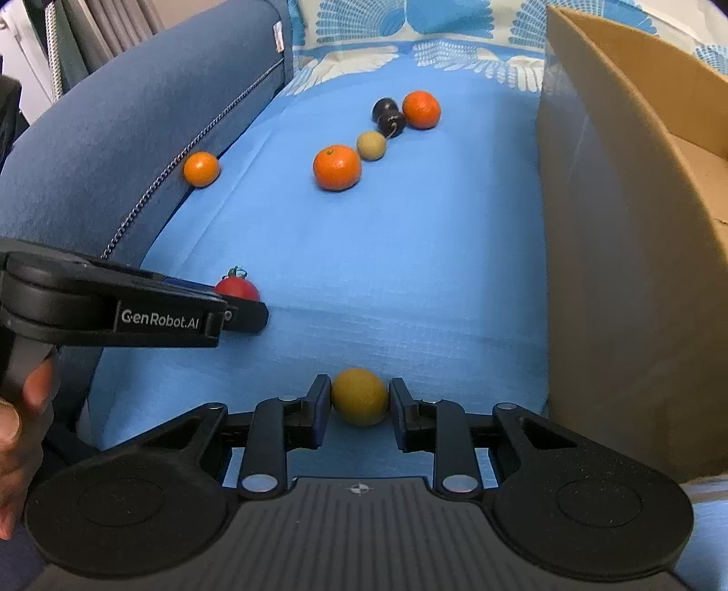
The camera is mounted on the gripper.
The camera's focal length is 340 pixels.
Operator: Which of the cardboard box and the small fruit located at (370, 144) is at the front, depth-wise?
Robot: the cardboard box
Operator: Would the small fruit located at (370, 144) make it through a 5 centimetres-wide passage? Write 1 for yes and 0 for no.
Robot: 1
Operator: When you look at this photo, can you tell me which of the two, the orange located at (337, 165) or the dark cherry located at (382, 105), is positioned farther away from the camera that took it?
Robot: the dark cherry
